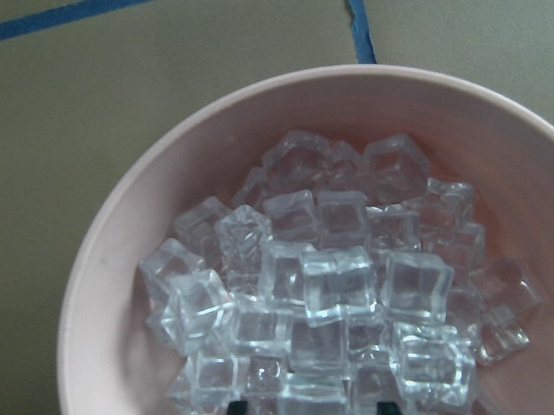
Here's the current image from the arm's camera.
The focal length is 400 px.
Could you tell me whether the ice near (339, 276) would fit into a gap 3 inches wide?
A: No
B: Yes
B: Yes
Estimate the camera's range to the pink bowl.
A: 9.2 inches
B: 14.3 inches
C: 5.9 inches
C: 5.9 inches
